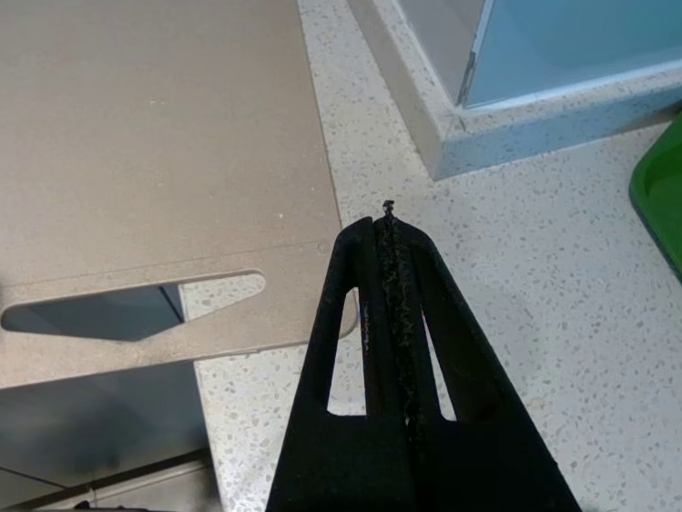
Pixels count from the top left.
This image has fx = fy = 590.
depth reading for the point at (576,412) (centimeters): 29.9
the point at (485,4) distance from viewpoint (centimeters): 27.0
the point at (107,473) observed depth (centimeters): 94.3
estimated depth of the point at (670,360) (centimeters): 31.2
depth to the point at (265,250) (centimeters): 33.9
